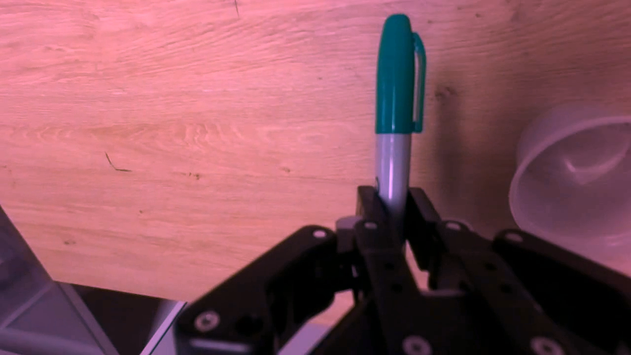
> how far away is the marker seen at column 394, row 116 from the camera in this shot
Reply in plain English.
From the lens, the marker seen at column 394, row 116 is about 6.0 in away.
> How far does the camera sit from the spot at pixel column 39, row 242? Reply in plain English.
Looking through the camera, the spot at pixel column 39, row 242 is about 24.8 in away.
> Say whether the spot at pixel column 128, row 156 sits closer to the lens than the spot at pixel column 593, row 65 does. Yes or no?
no
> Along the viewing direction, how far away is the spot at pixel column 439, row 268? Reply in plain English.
From where the picture was taken, the spot at pixel column 439, row 268 is about 4.9 in away.
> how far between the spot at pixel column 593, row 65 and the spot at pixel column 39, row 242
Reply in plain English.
The spot at pixel column 39, row 242 lies at a distance from the spot at pixel column 593, row 65 of about 31.6 in.
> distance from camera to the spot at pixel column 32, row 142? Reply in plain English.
The depth of the spot at pixel column 32, row 142 is 19.5 in.
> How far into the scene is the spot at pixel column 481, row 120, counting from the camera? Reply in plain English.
In camera coordinates, the spot at pixel column 481, row 120 has a depth of 12.5 in.
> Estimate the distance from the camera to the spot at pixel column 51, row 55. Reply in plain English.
The spot at pixel column 51, row 55 appears at a camera distance of 16.1 in.
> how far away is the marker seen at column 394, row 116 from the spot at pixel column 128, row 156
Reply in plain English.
Measured in 3D, the distance from the spot at pixel column 128, row 156 to the marker seen at column 394, row 116 is 16.2 in.
